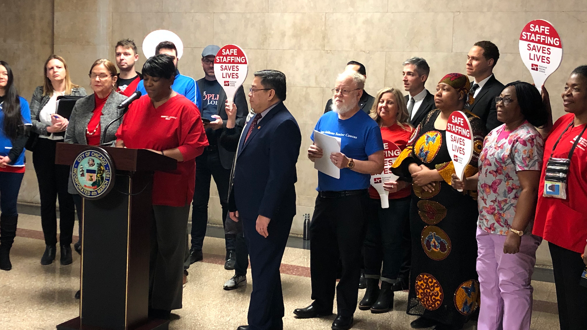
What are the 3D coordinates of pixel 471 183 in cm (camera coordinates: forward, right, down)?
(320, 100, 11)

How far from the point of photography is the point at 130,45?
180 inches

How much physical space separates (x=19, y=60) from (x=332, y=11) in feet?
13.3

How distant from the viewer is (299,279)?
4.64 m

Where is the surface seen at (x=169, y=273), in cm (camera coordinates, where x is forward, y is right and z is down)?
(351, -77, 67)

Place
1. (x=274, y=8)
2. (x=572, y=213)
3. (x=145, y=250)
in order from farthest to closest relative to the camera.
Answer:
1. (x=274, y=8)
2. (x=145, y=250)
3. (x=572, y=213)

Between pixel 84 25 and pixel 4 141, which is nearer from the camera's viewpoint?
pixel 4 141

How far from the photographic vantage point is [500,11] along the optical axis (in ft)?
17.6

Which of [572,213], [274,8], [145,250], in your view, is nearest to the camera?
[572,213]

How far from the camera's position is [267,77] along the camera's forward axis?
325cm

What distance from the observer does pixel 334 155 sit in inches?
133

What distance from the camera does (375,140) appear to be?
11.5ft

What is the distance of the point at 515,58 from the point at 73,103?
12.8ft

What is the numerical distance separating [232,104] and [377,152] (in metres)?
1.22

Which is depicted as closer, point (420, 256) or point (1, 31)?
point (420, 256)

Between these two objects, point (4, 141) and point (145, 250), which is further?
point (4, 141)

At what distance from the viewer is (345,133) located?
11.6 ft

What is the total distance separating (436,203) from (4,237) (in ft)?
11.4

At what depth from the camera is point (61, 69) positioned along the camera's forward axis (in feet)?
15.2

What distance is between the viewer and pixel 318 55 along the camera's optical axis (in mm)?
6086

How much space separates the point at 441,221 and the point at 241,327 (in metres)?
1.37

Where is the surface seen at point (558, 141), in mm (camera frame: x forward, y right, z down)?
(2783, 1298, -116)

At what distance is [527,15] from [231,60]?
287 cm
